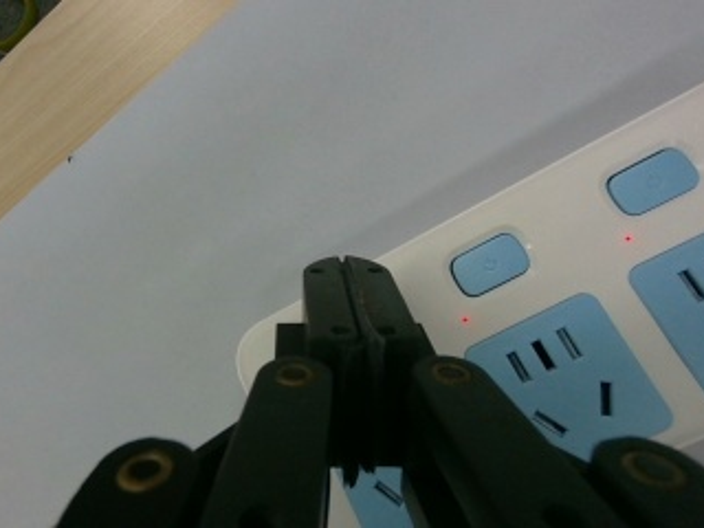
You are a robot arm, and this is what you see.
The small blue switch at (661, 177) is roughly 1 cm across.
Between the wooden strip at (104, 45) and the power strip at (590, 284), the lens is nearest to the power strip.
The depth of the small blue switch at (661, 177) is 11 cm.
